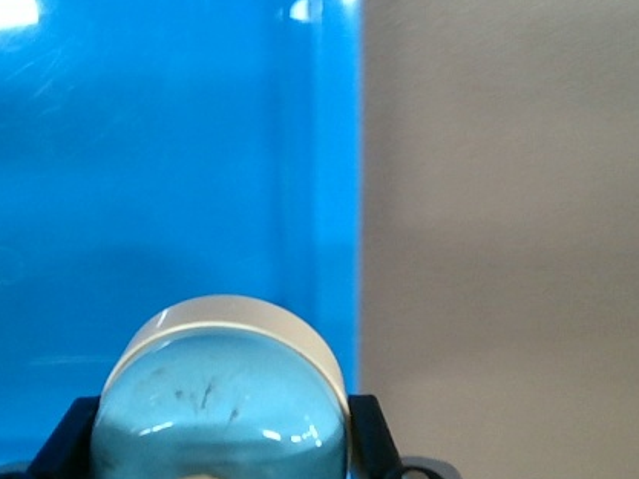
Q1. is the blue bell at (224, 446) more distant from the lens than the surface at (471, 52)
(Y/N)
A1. N.

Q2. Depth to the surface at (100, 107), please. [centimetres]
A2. ~20.9 centimetres.

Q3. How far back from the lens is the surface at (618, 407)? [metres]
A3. ~0.261 metres.

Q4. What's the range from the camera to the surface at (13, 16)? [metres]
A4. ~0.197 metres.

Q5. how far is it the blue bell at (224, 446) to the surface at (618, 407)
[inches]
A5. ~8.0 inches.

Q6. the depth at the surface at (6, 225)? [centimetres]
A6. ~22.3 centimetres.

